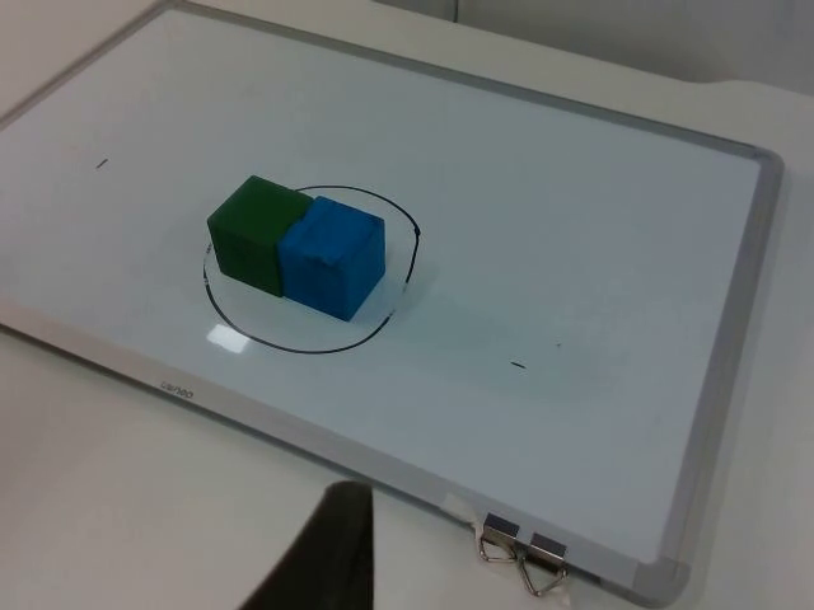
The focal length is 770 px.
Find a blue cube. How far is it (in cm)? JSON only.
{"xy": [332, 250], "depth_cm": 46.8}
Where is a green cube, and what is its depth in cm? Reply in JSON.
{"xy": [247, 228], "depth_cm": 48.1}
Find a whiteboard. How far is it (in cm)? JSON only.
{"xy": [527, 386], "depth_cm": 46.8}
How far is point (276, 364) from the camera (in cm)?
47.8
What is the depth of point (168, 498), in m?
0.423
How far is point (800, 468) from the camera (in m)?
0.439
